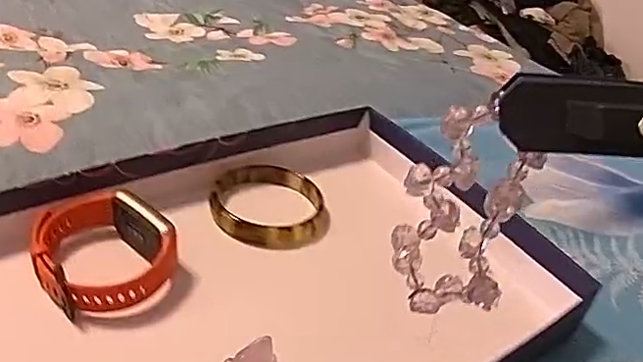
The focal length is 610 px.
If the small pink flower at pixel x=28, y=125 is nudged a bit to the right in the camera view, does the horizontal gap between it and the orange watch shrink? Answer: yes
Which side of the orange watch, left or right from the camera's view, can a gripper come in from sideways with no risk of bumping the small pink flower at pixel x=28, y=125? Answer: right
If the small pink flower at pixel x=28, y=125 were moved to exactly where the orange watch is, would it look bigger in the photo? Answer: yes
Reading the picture downward from its upper edge, which comes last, the small pink flower at pixel x=28, y=125 or the orange watch? Answer: the orange watch
